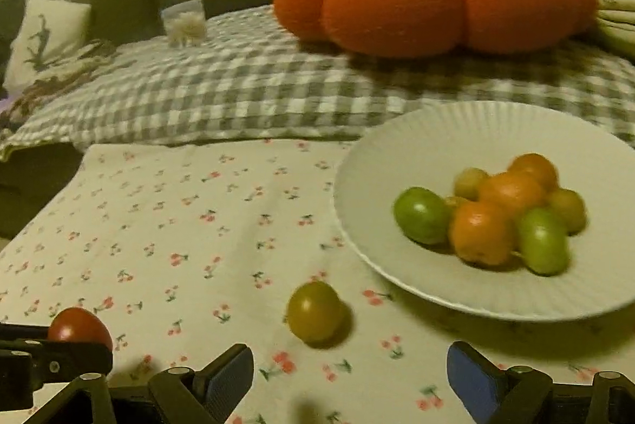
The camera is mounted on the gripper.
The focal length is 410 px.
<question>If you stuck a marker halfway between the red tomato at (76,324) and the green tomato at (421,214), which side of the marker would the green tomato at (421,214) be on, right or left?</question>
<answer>right</answer>
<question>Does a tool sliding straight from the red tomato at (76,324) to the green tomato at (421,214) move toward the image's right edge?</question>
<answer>yes</answer>
